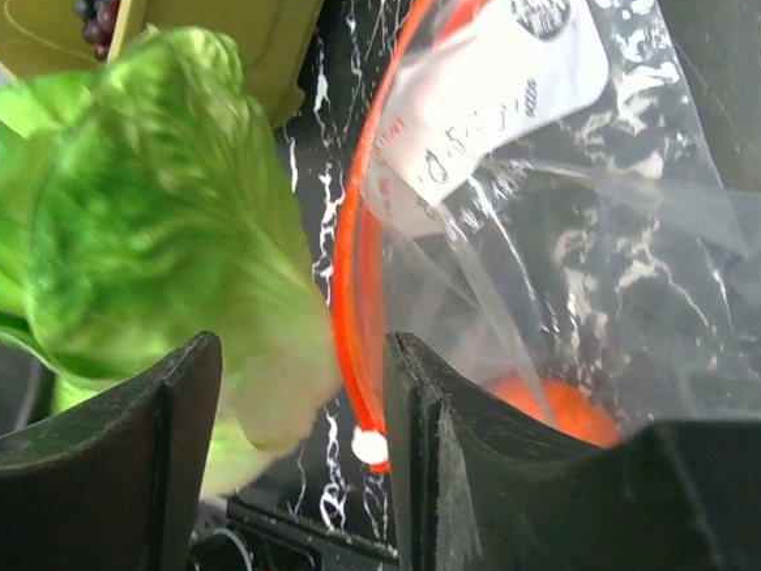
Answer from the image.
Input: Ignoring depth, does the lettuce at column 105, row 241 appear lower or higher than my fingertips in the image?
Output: Higher.
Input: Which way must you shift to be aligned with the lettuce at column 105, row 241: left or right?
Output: Left.
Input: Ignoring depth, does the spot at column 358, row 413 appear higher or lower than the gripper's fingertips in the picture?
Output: Lower.
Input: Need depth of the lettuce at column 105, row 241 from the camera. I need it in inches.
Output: 5 inches.
